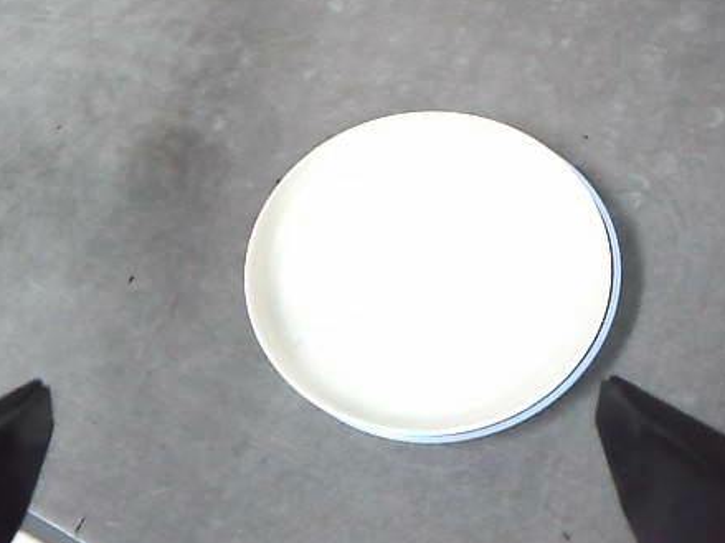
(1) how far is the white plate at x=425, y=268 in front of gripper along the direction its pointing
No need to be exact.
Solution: 30cm
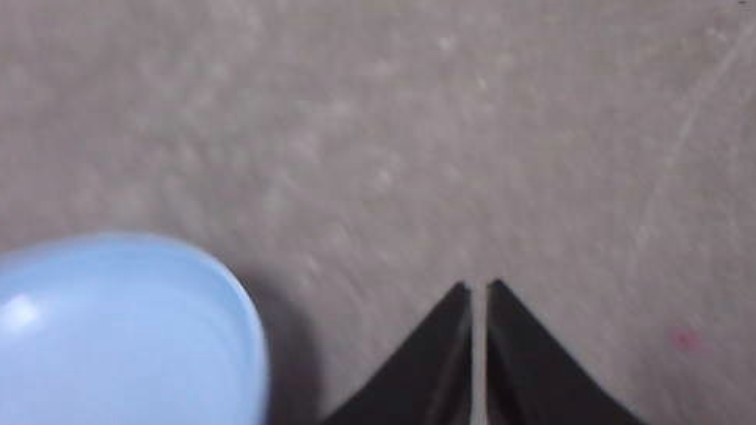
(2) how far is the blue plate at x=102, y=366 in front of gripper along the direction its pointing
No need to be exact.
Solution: 12cm
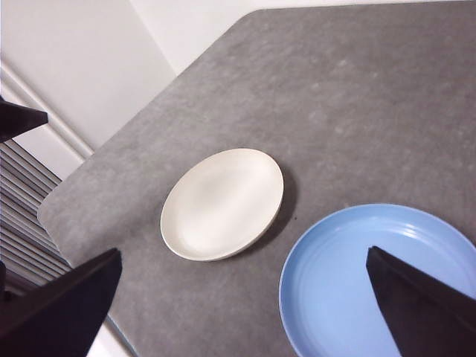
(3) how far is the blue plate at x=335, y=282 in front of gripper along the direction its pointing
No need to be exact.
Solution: 20cm
